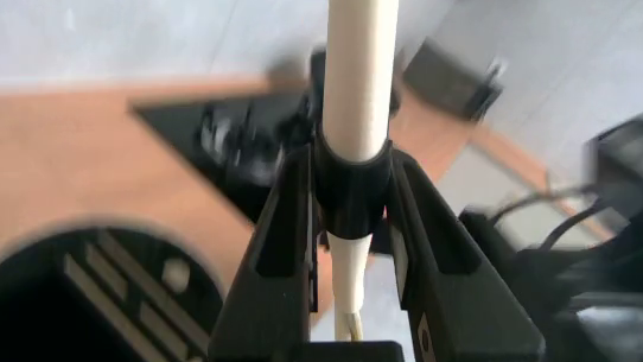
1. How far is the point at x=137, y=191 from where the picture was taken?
60.1 centimetres
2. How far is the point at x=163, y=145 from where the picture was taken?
70.3 centimetres
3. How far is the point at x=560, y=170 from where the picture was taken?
176.4 centimetres
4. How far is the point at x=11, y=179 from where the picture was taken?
49.5 centimetres
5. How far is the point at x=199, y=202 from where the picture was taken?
65.9 centimetres
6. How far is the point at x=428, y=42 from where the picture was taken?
186.1 centimetres
